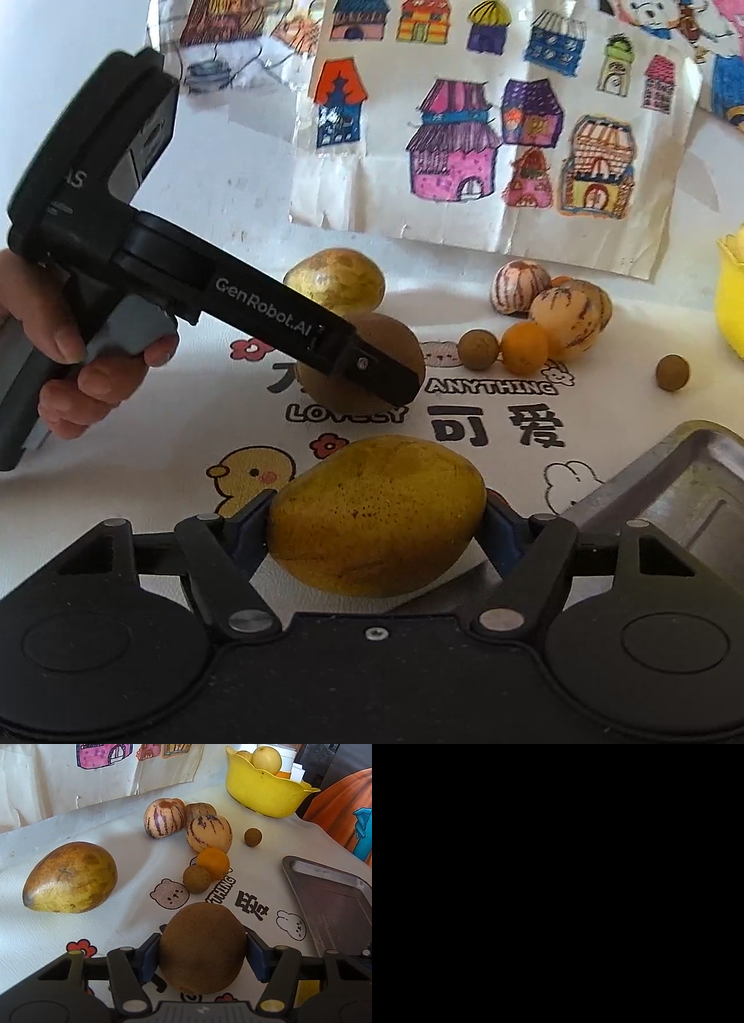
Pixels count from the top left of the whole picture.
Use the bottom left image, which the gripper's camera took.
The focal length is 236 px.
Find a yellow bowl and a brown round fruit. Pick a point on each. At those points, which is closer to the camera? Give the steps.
Yellow bowl: pixel (261, 794), depth ≈ 41.3 cm
Brown round fruit: pixel (203, 946), depth ≈ 12.1 cm
Comparison: 12.1 < 41.3
Answer: brown round fruit
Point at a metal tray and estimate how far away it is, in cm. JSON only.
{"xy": [338, 902], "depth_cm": 30.2}
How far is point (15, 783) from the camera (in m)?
0.12
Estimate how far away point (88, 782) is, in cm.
19.8
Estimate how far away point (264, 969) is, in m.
0.10
